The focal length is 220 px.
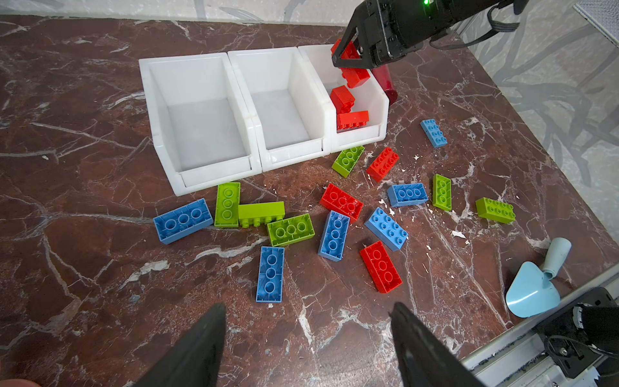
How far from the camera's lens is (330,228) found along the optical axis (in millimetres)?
337

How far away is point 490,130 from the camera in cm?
54.1

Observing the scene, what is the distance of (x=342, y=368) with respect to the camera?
0.28 m

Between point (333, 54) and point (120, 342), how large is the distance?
43.6 centimetres

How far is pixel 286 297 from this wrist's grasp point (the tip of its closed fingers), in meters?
0.22

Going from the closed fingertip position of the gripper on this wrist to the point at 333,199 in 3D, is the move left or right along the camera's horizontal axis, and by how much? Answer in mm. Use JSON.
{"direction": "right", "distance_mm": 42}

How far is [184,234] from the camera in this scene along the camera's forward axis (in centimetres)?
28.8

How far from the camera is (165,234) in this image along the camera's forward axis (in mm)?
281

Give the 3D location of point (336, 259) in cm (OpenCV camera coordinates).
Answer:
(4.0, 9.0, 31.4)

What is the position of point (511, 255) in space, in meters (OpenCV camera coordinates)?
(0.381, 0.109, 0.405)

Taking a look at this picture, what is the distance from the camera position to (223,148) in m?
0.36

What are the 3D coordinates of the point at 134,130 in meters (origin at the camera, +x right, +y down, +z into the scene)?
(-0.276, -0.092, 0.343)

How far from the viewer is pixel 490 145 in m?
0.52

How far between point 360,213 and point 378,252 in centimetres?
6.9

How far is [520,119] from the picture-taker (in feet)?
1.94

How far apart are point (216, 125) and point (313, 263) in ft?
0.90

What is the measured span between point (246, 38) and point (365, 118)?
1.039 ft

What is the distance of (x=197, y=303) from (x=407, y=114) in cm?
52.5

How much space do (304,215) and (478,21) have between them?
86.6 cm

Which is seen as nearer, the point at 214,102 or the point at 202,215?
the point at 202,215

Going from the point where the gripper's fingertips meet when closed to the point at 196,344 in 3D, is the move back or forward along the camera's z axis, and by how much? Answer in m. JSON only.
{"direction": "back", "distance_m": 0.023}

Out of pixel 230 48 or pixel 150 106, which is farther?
pixel 230 48

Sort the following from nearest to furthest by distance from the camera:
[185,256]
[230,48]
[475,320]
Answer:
[185,256] → [475,320] → [230,48]

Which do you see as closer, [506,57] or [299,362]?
[299,362]

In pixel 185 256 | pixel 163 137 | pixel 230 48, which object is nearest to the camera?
pixel 163 137

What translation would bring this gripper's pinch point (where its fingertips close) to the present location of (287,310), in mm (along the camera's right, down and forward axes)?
(-27, 97, 197)

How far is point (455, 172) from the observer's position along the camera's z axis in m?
0.46
